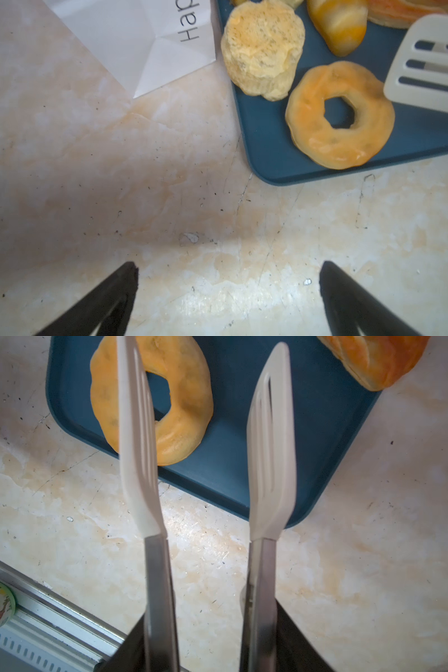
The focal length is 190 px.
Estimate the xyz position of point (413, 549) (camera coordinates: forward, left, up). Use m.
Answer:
(0.197, -0.184, -0.041)

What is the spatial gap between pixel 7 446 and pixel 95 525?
0.124m

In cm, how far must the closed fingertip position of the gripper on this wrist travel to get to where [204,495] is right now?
10.6

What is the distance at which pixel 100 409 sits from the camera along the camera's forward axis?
15.0 centimetres

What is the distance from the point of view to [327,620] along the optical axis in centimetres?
22.3

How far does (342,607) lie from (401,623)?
6.3 centimetres

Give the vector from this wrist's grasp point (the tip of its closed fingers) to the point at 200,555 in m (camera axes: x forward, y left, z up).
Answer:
(0.116, 0.019, -0.005)

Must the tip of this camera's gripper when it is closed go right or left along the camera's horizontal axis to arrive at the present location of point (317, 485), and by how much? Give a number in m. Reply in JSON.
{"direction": "right", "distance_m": 0.092}

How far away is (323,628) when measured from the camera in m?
0.226

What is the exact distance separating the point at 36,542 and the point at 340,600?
1.193ft

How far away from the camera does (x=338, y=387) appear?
160 mm

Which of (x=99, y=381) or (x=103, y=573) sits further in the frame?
(x=103, y=573)

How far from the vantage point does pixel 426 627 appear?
0.218 m

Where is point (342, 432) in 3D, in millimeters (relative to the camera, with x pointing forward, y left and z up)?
(169, -101, 58)

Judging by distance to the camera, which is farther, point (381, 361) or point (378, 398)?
point (378, 398)

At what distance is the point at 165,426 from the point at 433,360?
220 millimetres

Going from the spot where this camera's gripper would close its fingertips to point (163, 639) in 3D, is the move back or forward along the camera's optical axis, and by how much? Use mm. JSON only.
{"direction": "back", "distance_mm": 32}

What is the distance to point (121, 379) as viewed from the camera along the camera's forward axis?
0.228 ft

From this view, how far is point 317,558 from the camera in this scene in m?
0.205

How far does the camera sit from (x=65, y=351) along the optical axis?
0.162 meters

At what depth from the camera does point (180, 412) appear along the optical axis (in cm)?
14.6

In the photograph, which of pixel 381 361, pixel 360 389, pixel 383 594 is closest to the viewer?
pixel 381 361

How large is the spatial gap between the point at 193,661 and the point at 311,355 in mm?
342

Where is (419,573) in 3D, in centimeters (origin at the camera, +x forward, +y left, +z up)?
(20.3, -19.5, -6.5)

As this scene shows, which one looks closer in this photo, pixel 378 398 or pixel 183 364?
pixel 183 364

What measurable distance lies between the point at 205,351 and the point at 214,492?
0.117 m

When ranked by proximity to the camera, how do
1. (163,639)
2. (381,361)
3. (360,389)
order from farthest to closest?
1. (360,389)
2. (381,361)
3. (163,639)
